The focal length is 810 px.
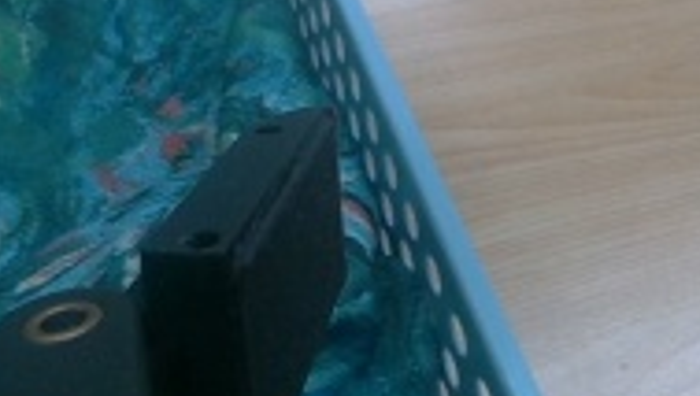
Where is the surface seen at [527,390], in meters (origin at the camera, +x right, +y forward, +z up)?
(0.032, 0.145, -0.035)

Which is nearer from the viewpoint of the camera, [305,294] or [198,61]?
[305,294]

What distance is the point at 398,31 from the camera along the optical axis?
1.064 feet

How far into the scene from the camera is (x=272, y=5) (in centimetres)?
22.3

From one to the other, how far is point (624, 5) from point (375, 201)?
18.1 centimetres

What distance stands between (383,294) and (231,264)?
4.29 inches

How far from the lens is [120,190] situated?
23.6 centimetres

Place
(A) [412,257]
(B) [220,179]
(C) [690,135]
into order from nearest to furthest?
(B) [220,179] < (A) [412,257] < (C) [690,135]

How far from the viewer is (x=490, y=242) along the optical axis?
0.263 metres

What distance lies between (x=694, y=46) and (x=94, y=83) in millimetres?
226

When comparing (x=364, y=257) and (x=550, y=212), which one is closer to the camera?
(x=364, y=257)

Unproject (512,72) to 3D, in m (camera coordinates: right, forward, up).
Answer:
(0.064, 0.308, 0.049)

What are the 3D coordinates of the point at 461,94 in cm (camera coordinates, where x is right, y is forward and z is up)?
(4.2, 30.2, 3.9)

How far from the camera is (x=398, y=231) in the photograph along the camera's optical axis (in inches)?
7.75

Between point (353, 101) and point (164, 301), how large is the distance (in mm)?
148

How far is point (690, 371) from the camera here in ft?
0.759

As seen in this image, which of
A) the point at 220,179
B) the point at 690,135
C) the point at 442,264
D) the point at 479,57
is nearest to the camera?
the point at 220,179

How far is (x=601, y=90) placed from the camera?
30.0 centimetres

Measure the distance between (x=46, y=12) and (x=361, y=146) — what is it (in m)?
0.111

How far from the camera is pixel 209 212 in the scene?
80mm

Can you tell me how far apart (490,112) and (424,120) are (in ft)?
0.083

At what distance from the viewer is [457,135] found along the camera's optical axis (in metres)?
0.290
